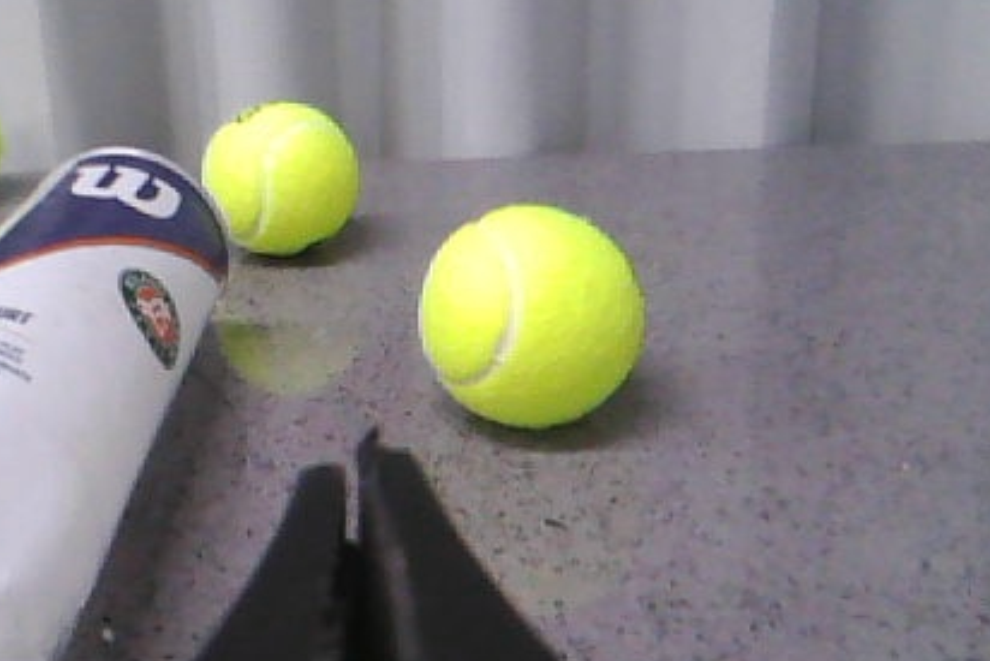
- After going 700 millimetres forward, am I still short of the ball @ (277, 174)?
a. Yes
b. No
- b. No
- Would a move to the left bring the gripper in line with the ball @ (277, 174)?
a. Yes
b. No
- a. Yes
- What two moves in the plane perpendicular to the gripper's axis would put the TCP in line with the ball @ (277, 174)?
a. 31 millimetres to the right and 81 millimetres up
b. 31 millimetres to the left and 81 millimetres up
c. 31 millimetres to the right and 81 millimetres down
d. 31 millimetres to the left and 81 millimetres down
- d. 31 millimetres to the left and 81 millimetres down
